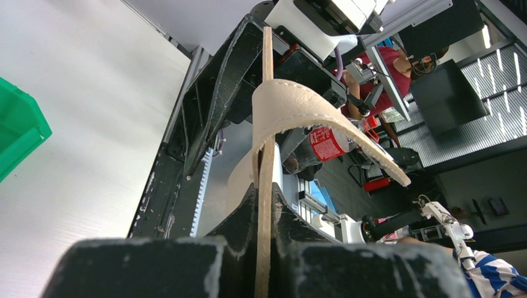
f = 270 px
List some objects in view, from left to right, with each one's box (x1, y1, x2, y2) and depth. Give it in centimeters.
green plastic bin: [0, 78, 52, 181], 37.0 cm
red fire extinguisher: [364, 178, 391, 192], 426.8 cm
black monitor: [398, 0, 484, 59], 81.3 cm
black monitor: [411, 60, 487, 136], 409.3 cm

